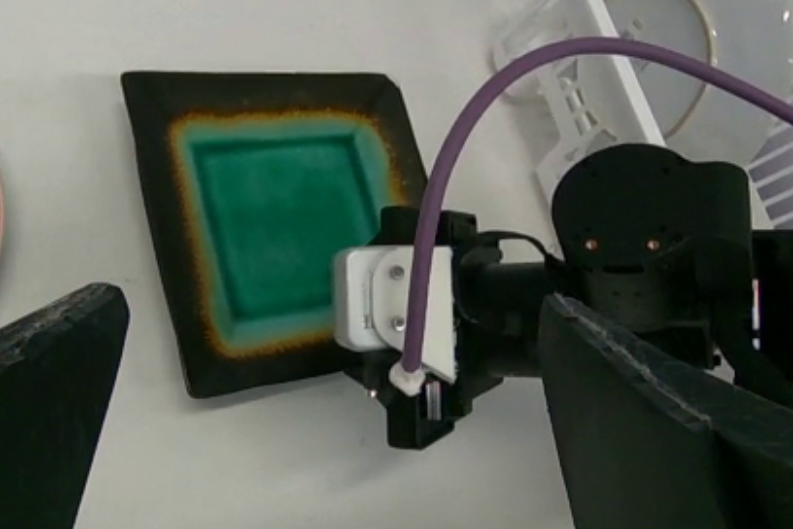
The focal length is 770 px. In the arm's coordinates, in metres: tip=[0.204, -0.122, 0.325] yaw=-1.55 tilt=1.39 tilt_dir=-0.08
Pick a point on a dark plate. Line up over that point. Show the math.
Dark plate: at (269, 174)
Spot straight below the gripper: (65, 495)
Error right in the image ≈ 0.089 m
Error up in the image ≈ 0.206 m
Image right, in the arm's axes = (cos(yaw), sin(yaw)) = (cos(-1.55), sin(-1.55)) = (0.021, -1.000)
Image up, in the arm's axes = (-sin(yaw), cos(yaw)) = (1.000, 0.021)
Move = error right × image right + error up × image up = 0.089 × (0.021, -1.000) + 0.206 × (1.000, 0.021) = (0.208, -0.085) m
Target = tip + move = (0.204, -0.122) + (0.208, -0.085) = (0.412, -0.207) m
Distance to move = √(0.208² + (-0.085)²) = 0.225 m
Already lined up (within 0.02 m)? 0.225 ≥ 0.02, so no
